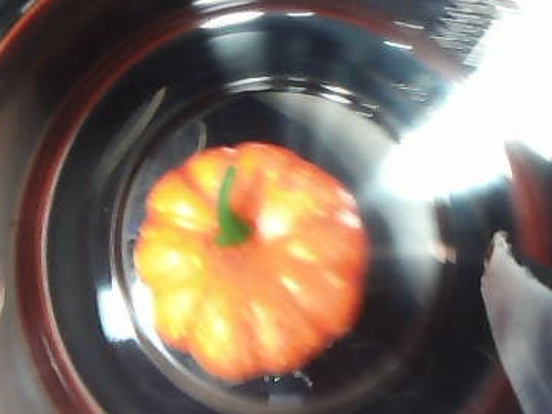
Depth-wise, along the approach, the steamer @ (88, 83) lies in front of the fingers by 5 inches.
